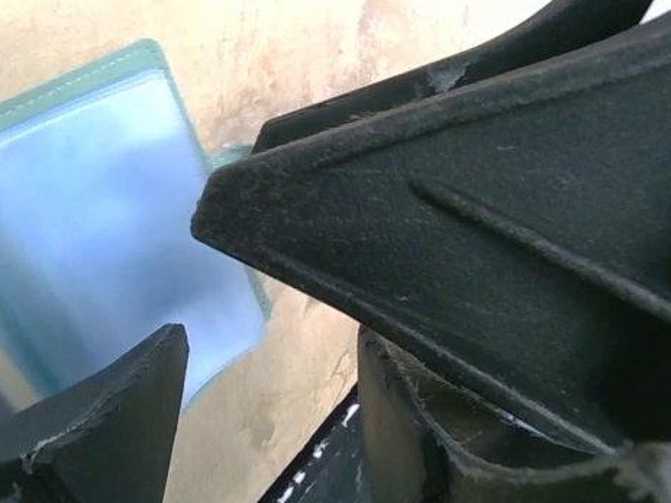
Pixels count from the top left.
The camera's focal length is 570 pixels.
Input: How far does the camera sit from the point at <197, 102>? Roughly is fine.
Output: The point at <197, 102> sits 184 mm from the camera.
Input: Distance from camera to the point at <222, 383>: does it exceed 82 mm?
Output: Yes.
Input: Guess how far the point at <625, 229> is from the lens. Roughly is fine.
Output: From the lens, the point at <625, 229> is about 86 mm away.
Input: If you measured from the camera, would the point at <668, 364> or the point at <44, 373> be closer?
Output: Of the point at <668, 364> and the point at <44, 373>, the camera is closer to the point at <668, 364>.
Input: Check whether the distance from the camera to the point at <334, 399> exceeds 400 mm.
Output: No.
